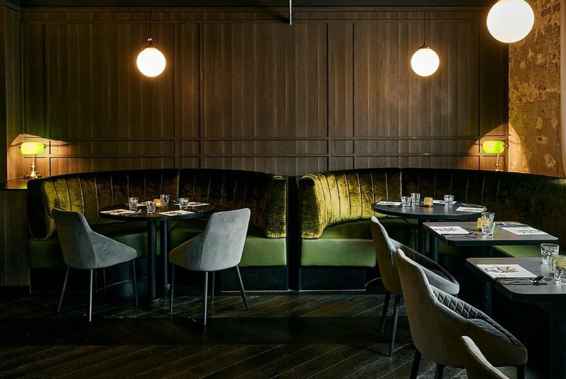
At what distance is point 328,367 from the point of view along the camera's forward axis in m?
3.46

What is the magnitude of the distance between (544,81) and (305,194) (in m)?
2.65

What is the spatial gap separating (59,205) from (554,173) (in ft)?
15.5

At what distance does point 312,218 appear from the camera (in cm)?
527

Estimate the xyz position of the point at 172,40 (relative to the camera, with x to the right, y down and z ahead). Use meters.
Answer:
(-1.29, -1.73, 6.77)

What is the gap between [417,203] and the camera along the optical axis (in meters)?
5.12

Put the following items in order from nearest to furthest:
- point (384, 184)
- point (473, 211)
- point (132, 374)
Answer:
1. point (132, 374)
2. point (473, 211)
3. point (384, 184)

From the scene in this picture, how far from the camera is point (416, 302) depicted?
2459 mm

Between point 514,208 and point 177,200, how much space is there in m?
3.21

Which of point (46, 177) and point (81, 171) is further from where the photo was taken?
point (81, 171)

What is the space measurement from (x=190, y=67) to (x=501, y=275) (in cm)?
498

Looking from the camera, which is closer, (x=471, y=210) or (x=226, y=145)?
(x=471, y=210)

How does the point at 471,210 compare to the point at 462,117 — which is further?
the point at 462,117

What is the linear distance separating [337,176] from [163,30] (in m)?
2.70

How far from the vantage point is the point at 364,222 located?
5.92 metres

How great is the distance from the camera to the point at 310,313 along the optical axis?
4.56 m

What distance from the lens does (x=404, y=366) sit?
346 centimetres

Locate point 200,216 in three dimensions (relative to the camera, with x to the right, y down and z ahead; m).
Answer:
(-0.68, 0.22, 4.75)

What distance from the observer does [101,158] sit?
6836 millimetres

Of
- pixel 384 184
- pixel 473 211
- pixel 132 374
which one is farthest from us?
pixel 384 184

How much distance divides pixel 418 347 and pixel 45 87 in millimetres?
5729

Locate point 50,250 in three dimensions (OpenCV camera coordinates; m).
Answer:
(-2.06, 0.54, 5.14)

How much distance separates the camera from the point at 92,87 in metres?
6.79
